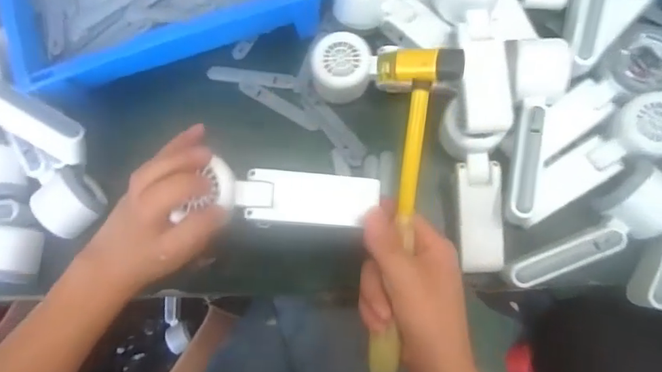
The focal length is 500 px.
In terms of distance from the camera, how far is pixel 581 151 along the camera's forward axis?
1.596ft

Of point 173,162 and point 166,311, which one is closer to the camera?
point 173,162

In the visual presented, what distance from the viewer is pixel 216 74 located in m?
0.531

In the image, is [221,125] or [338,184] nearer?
[338,184]

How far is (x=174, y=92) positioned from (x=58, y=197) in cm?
15.5

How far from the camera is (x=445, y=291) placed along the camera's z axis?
0.379 meters

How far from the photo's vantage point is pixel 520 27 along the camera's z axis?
511mm

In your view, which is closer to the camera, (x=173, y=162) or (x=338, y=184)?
(x=173, y=162)

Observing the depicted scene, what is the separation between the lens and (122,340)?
39.51 inches

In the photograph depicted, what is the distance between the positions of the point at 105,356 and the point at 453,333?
85.9cm

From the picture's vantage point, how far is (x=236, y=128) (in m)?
0.519

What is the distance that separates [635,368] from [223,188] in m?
0.433

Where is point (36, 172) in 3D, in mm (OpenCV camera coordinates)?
(-291, -13, 478)

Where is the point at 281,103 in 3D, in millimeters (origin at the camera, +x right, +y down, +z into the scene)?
(-53, -85, 529)

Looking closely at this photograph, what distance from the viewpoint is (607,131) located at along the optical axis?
0.488 metres

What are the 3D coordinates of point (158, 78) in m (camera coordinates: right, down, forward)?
(-0.177, -0.110, 0.510)

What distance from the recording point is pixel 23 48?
1.526 ft

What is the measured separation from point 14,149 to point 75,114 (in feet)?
0.259

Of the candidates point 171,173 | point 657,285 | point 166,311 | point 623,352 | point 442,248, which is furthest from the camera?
point 166,311

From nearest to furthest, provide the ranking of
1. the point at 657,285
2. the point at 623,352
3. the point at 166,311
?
1. the point at 657,285
2. the point at 623,352
3. the point at 166,311

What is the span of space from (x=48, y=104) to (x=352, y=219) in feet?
1.004

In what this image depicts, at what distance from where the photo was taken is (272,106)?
52.8 centimetres

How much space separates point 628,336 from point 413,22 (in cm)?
36.8
